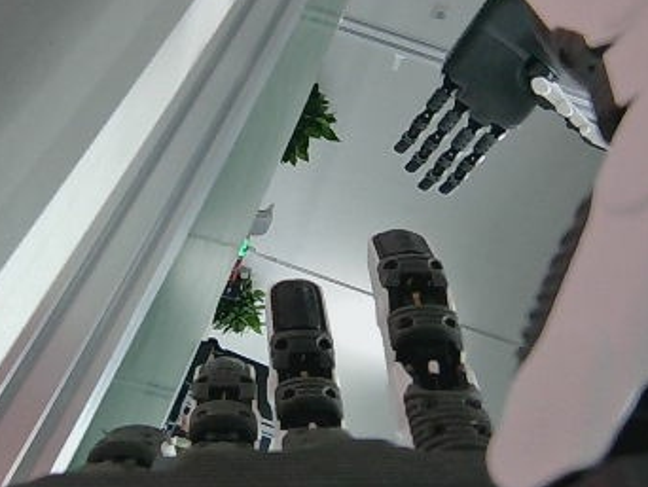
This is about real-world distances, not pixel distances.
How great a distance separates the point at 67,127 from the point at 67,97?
39 millimetres

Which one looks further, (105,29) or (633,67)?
(105,29)

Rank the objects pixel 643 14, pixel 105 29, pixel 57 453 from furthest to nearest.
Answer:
1. pixel 105 29
2. pixel 57 453
3. pixel 643 14

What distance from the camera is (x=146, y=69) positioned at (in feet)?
3.451

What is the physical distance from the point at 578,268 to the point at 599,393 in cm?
1.4

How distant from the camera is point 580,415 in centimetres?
8.0

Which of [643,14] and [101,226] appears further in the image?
[101,226]

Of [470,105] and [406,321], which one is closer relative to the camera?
[406,321]

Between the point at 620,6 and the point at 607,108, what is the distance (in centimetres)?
1.5

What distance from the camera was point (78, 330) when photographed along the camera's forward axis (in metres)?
0.359

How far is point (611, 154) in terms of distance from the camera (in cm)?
9.4

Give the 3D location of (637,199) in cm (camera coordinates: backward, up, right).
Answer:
(-8.7, 0.4, 3.0)

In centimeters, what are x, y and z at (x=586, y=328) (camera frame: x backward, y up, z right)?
(-8.4, -0.8, 2.4)

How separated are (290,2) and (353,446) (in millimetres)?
553

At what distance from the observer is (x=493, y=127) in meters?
0.975

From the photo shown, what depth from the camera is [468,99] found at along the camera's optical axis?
3.100ft

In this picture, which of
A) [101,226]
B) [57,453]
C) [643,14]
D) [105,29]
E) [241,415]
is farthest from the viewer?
[105,29]

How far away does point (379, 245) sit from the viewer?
22.5cm

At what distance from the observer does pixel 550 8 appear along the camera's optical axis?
0.121 metres

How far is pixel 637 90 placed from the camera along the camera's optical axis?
0.100 metres

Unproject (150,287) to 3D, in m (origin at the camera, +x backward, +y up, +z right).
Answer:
(-0.401, -0.020, -0.080)

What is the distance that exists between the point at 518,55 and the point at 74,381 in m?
0.683

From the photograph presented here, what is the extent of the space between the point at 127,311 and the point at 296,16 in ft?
1.000
